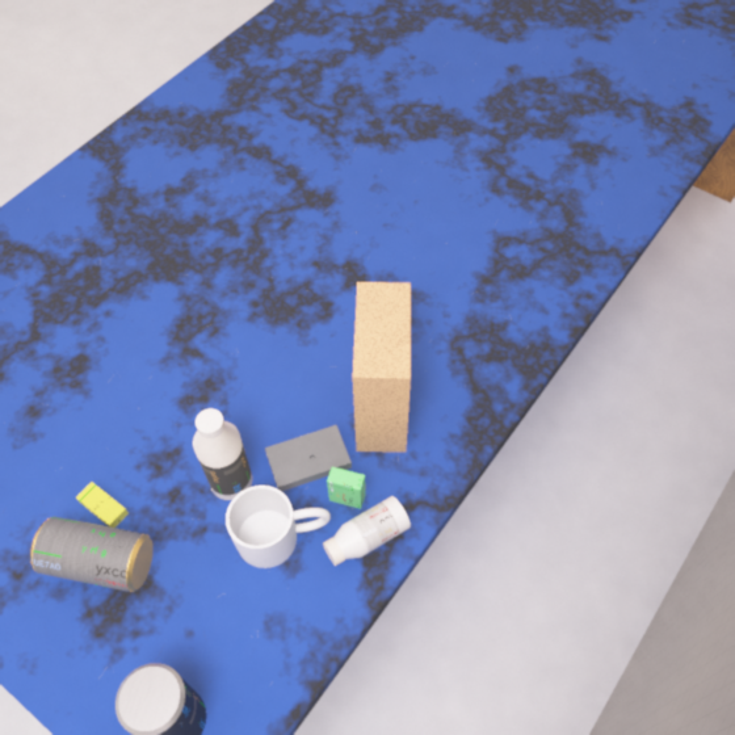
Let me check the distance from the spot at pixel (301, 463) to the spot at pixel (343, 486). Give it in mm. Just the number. 84
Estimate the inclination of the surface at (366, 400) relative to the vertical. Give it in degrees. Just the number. 0
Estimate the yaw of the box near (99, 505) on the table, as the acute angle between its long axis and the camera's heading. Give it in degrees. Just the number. 52
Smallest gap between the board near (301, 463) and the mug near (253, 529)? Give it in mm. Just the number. 25
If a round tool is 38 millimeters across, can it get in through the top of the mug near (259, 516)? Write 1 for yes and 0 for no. 1
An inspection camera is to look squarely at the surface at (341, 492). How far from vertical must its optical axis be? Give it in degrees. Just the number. 90
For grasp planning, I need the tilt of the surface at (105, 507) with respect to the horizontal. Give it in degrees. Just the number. 0
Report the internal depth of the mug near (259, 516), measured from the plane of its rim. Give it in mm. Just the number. 64
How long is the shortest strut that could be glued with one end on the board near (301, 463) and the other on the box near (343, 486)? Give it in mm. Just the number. 17
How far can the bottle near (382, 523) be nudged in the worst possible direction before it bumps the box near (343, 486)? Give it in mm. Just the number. 14
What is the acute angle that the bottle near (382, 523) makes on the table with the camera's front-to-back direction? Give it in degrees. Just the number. 59
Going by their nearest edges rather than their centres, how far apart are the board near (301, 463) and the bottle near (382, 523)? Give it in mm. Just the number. 69
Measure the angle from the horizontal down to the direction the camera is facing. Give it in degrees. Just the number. 57
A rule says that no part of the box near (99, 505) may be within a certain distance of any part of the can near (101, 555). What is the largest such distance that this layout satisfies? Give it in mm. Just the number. 12
